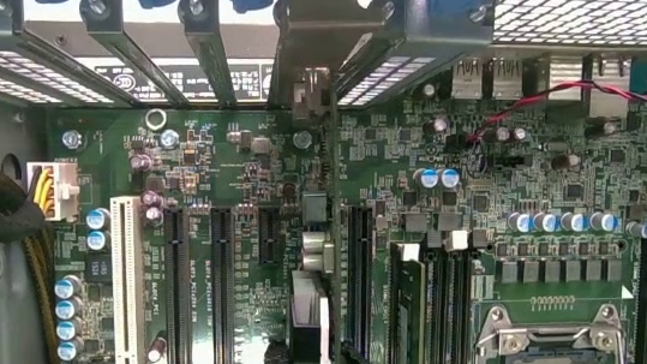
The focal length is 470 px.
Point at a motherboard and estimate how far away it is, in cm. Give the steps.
Position in the image: (475, 258)
Edges: (56, 307), (640, 272)
Span in pixels = √((640 - 56)² + (307 - 272)²) = 585 px
Actual span ≈ 27.2 cm
Depth = focal length · actual span / span in pixels = 470 · 27.2 / 585 = 21.9 cm
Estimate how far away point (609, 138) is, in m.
0.222
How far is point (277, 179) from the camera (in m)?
0.212
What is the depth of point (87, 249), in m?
0.207
